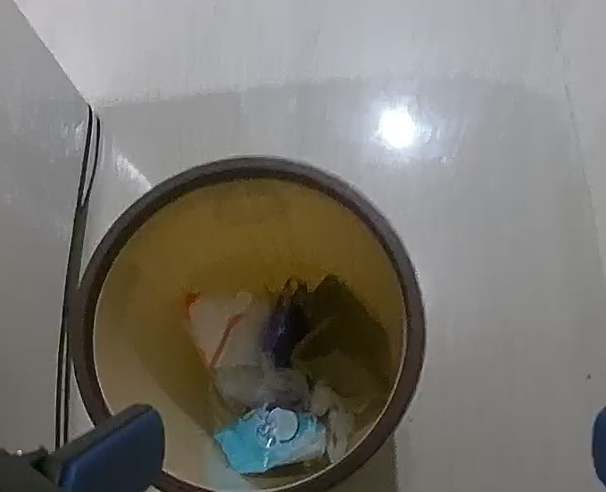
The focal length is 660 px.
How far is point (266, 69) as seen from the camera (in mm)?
835

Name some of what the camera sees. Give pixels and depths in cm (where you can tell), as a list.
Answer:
- black cable (74, 271)
- pale bag (214, 325): 59.9 cm
- light blue packet (272, 437): 58.5 cm

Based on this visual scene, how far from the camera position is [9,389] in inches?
23.44

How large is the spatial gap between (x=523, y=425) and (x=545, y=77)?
432mm

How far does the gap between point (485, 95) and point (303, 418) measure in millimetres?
448

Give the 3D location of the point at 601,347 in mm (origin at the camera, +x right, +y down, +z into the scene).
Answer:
(322, 111, 667)

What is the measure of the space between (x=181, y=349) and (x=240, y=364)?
58 millimetres

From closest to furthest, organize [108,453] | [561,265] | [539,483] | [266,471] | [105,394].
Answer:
[108,453] → [105,394] → [266,471] → [539,483] → [561,265]

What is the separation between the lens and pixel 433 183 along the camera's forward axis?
754mm

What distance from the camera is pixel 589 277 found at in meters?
0.694

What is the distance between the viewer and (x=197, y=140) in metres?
0.812

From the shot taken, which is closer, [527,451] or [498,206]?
[527,451]

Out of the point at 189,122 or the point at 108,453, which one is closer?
the point at 108,453

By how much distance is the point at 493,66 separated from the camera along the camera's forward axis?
2.609 feet

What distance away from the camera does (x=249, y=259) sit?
63.5 cm

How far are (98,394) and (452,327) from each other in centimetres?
39.2

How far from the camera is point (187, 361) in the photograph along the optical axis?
628mm

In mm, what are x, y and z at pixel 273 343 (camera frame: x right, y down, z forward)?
(-29, 92, 628)
